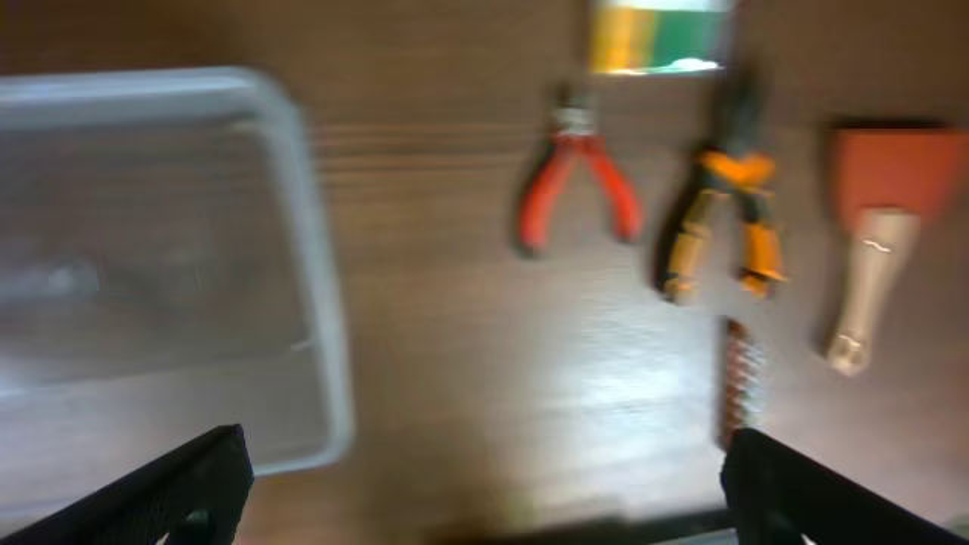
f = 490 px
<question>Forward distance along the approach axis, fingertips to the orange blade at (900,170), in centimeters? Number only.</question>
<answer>26.6</answer>
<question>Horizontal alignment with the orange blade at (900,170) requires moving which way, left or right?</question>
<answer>right</answer>
